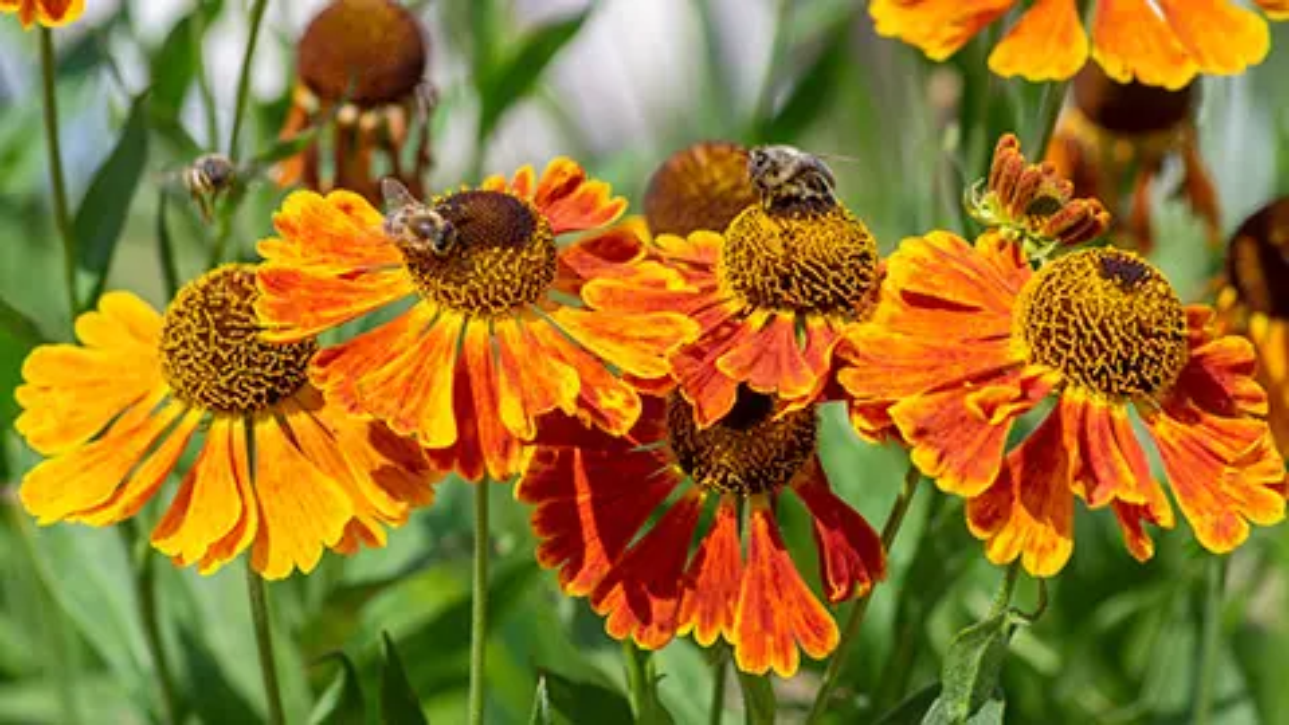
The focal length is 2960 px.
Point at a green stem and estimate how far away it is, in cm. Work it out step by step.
Pixel: (57, 170)
Edges: (44, 28), (73, 320)
Span in the image = √((73 - 44)² + (320 - 28)²) = 293 px
Actual span ≈ 4.2 cm
Distance from the camera = focal length · actual span / span in the image = 2960 · 4.2 / 293 = 42.4 cm
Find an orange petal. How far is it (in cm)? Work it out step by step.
Pixel: (777, 605)
Edges: (758, 495), (788, 675)
Span in the image = √((788 - 758)² + (675 - 495)²) = 182 px
Actual span ≈ 2.1 cm
Distance from the camera = focal length · actual span / span in the image = 2960 · 2.1 / 182 = 34.2 cm
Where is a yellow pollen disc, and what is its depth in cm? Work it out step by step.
Pixel: (1105, 323)
Edges: (1021, 291), (1185, 358)
Span in the image = √((1185 - 1021)² + (358 - 291)²) = 177 px
Actual span ≈ 2.1 cm
Distance from the camera = focal length · actual span / span in the image = 2960 · 2.1 / 177 = 35.1 cm
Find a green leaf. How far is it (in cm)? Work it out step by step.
Pixel: (111, 200)
Edges: (81, 304), (143, 95)
Span in the image = √((143 - 81)² + (304 - 95)²) = 218 px
Actual span ≈ 3.2 cm
Distance from the camera = focal length · actual span / span in the image = 2960 · 3.2 / 218 = 43.4 cm
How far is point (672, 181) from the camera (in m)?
0.432
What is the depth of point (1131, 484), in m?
0.332
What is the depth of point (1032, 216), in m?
0.354
